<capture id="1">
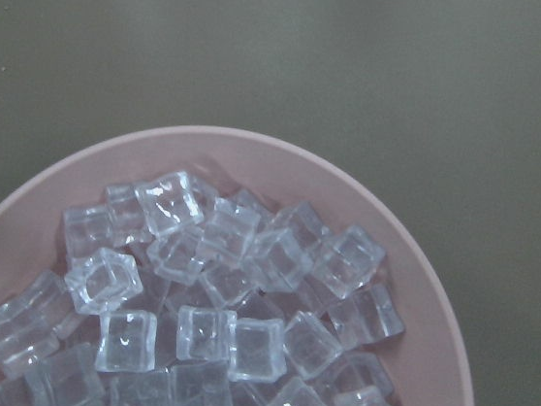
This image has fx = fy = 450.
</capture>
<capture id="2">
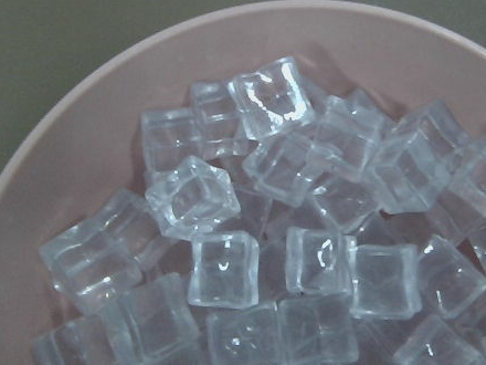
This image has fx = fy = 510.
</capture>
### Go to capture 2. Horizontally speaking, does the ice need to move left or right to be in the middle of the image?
Left.

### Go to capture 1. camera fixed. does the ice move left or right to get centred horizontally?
Right.

